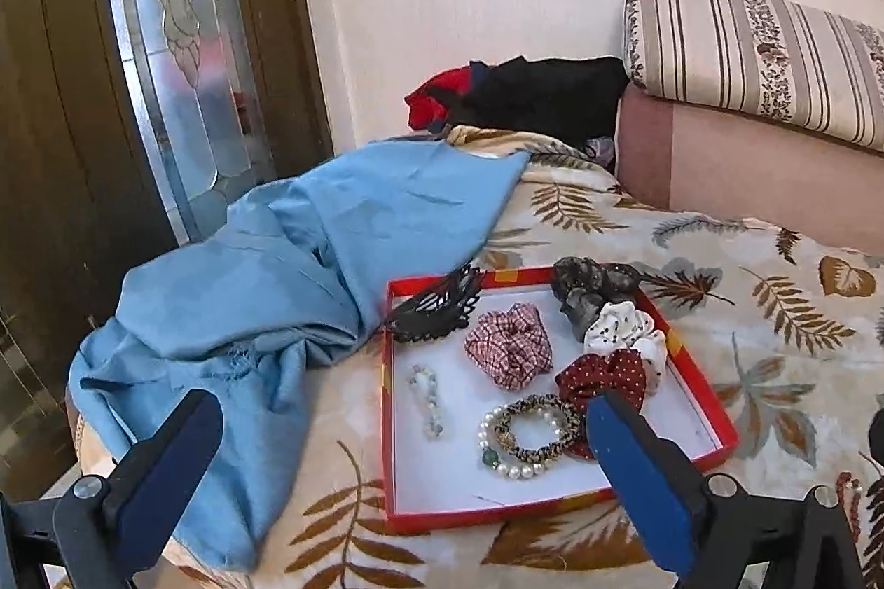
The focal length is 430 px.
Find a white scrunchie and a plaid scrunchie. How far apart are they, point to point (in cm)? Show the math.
White scrunchie: pixel (620, 325), depth ≈ 33.6 cm
Plaid scrunchie: pixel (508, 344), depth ≈ 33.9 cm
Offset in the image plane ≈ 10.3 cm
Depth offset = 33.9 - 33.6 = 0.3 cm
Straight-line distance = √(offset in the image plane² + depth offset²) = √(10.3² + 0.3²) = 10.3 cm
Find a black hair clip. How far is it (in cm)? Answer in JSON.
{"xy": [442, 309], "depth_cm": 39.7}
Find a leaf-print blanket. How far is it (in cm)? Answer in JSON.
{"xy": [749, 277], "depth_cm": 42.7}
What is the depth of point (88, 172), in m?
0.688
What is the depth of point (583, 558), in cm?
21.1
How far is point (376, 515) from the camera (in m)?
0.261
